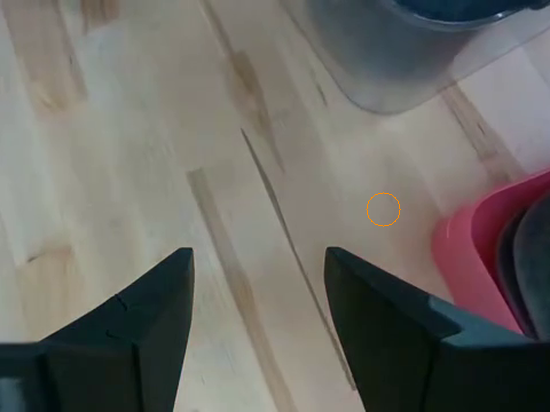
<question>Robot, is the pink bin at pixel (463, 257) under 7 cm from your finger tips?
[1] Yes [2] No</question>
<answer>[2] No</answer>
